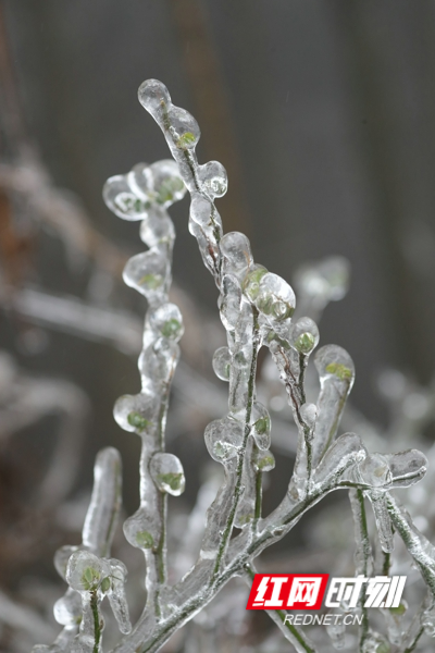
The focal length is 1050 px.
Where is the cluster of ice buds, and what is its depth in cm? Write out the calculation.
Position in the image: (152, 359)
Edge pixels: (149, 167), (156, 614)
Apparent size = sqrt((156 - 149)^2 + (614 - 167)^2) = 447 px
Actual size: about 8.0 cm
Depth = focal length * actual size / apparent size = 1050 * 8.0 / 447 = 18.8 cm
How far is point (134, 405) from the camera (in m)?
0.185
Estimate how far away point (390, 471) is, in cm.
16.7
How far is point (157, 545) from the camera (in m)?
0.179
